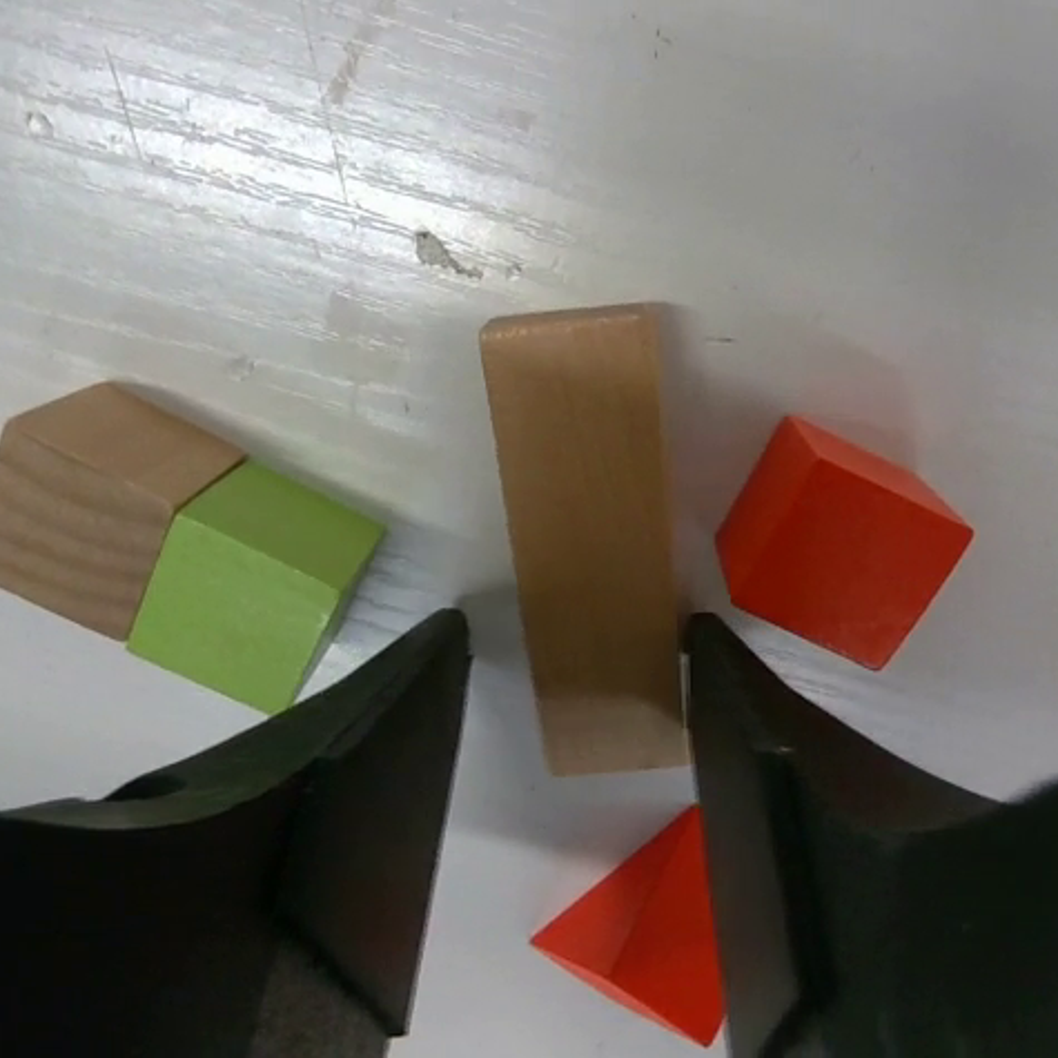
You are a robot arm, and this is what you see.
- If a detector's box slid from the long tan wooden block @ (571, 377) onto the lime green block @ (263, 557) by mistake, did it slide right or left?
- Left
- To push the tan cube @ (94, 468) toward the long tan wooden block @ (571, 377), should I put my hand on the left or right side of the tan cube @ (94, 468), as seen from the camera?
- Left
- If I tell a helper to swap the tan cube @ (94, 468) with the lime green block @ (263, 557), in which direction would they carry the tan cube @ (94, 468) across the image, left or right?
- Right
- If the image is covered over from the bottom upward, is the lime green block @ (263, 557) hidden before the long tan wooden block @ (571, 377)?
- Yes
